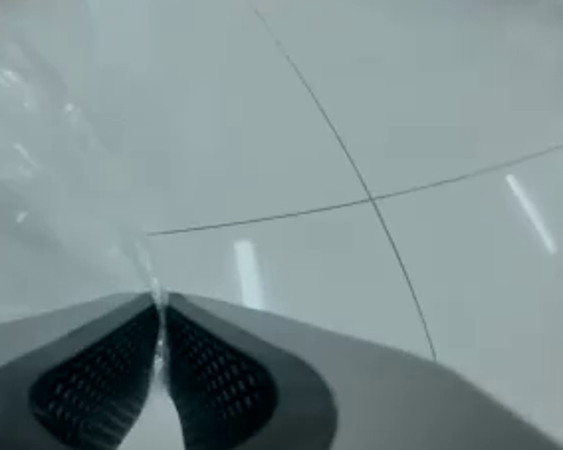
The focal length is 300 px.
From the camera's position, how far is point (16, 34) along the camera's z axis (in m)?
0.571

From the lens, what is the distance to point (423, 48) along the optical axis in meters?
0.697

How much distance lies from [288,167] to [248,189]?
74mm

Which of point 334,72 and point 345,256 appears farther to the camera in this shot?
point 334,72

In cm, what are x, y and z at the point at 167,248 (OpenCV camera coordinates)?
(-14.2, 3.5, 37.2)

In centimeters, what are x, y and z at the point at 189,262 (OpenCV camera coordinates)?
(-11.1, 5.0, 37.0)

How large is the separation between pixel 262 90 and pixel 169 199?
29.0 cm

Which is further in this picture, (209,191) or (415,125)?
(415,125)

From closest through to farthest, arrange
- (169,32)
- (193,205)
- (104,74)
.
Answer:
(193,205) → (104,74) → (169,32)

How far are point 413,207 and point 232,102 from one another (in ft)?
1.128

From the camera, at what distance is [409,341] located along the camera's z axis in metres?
0.374

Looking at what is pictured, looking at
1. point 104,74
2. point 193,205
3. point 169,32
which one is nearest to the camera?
point 193,205

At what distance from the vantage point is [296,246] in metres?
0.406

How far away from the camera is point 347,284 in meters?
0.394

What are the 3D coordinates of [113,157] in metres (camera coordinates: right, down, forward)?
(-0.264, -0.102, 0.419)

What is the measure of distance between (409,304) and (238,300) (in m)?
0.209

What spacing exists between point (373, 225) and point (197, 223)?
0.240 m

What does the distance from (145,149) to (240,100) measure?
0.663ft

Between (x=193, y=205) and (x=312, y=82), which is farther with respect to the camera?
(x=312, y=82)

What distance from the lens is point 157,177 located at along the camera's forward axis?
0.418 m

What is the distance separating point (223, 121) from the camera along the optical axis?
1.605 feet

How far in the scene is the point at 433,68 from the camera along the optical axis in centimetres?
65.6

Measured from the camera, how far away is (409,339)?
1.230ft
